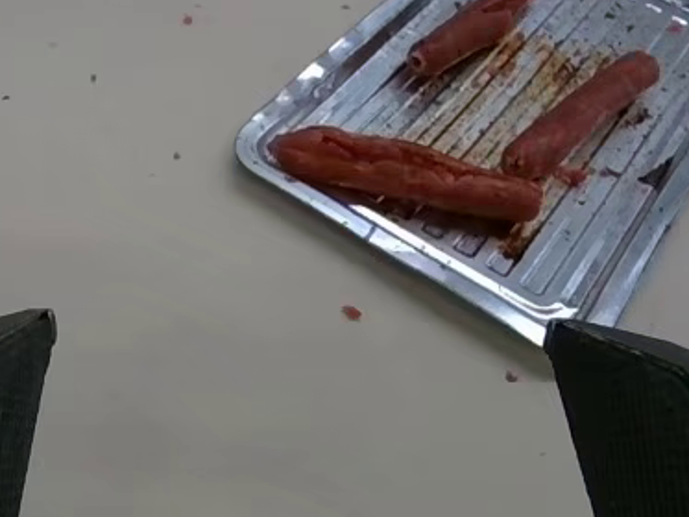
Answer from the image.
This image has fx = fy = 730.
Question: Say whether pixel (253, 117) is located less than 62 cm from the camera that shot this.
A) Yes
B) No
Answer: A

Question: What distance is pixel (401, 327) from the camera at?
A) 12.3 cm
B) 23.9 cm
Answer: B

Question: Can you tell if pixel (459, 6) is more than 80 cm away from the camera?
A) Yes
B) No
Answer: B

